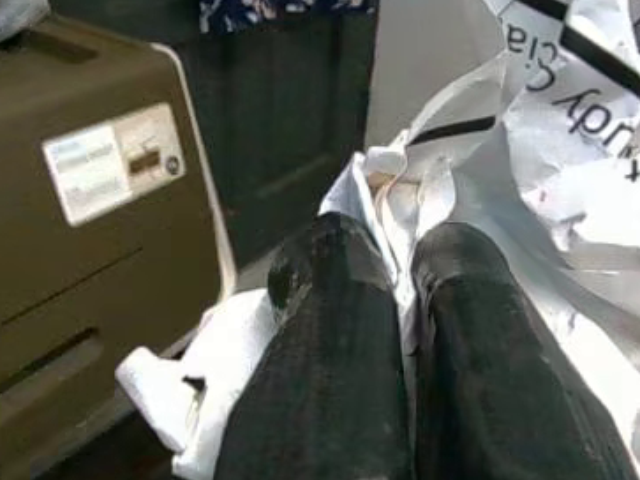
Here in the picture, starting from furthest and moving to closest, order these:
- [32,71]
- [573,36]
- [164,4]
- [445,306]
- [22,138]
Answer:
[164,4], [32,71], [22,138], [573,36], [445,306]

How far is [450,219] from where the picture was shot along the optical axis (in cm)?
11.3

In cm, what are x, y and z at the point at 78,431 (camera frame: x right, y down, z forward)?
(-15.6, 12.3, 46.9)

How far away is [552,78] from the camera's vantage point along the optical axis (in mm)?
106

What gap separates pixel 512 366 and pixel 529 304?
13 mm

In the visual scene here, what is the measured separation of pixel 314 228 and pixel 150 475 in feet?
1.625

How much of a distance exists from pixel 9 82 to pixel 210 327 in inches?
16.43

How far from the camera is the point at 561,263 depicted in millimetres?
112

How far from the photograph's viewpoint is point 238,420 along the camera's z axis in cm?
6.4

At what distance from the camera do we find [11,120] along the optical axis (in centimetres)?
39.9

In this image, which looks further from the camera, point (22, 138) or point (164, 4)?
point (164, 4)

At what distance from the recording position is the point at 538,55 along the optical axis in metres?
0.106

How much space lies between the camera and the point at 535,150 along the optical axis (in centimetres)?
11.1

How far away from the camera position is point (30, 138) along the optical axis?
407 millimetres

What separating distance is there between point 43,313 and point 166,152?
131 millimetres

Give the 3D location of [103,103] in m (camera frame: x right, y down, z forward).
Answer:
(-0.134, -0.084, 0.444)

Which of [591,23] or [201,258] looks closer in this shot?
[591,23]

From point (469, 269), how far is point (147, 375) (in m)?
0.044

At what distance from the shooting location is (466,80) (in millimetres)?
112

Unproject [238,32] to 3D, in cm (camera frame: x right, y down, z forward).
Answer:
(-13.5, -34.2, 118.3)

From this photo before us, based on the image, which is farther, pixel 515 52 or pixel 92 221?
pixel 92 221

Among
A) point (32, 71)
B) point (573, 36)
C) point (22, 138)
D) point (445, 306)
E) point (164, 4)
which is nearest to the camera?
point (445, 306)

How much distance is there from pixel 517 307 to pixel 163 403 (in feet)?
0.154
